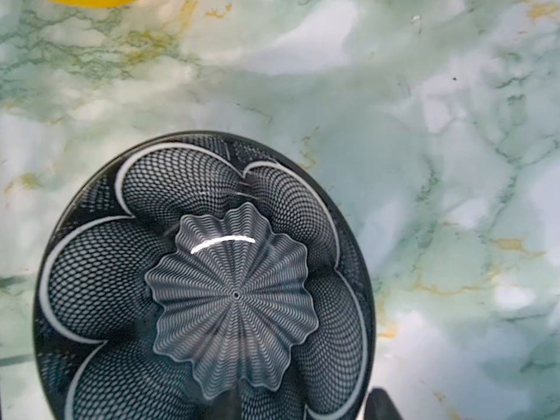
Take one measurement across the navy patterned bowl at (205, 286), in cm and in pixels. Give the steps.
Actual size ≈ 11.1 cm
Edges: (34, 305), (374, 338)
Apparent size = √((374 − 34)² + (338 − 305)²) = 342 px
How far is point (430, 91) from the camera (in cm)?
17.4
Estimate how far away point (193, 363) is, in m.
0.153
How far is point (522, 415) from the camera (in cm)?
16.1
